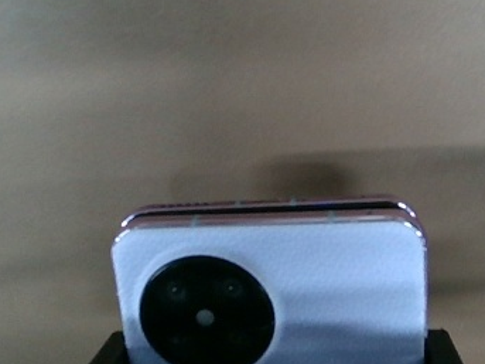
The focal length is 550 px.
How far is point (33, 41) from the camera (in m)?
0.160
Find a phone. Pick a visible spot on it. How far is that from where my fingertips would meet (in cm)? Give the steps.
Where the fingertips would meet: at (281, 347), depth ≈ 16.4 cm
Phone: at (275, 316), depth ≈ 12.6 cm
Forward = object depth - fingertip depth = 12.6 - 16.4 = -3.8 cm
Right of the fingertips ≈ 0.1 cm
Down from the fingertips ≈ -2.1 cm
Total distance = sqrt(forward^2 + right^2 + down^2) = sqrt((-3.8)^2 + 0.1^2 + (-2.1)^2) = 4.3 cm
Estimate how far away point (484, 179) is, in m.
0.168
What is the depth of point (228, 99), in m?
0.164
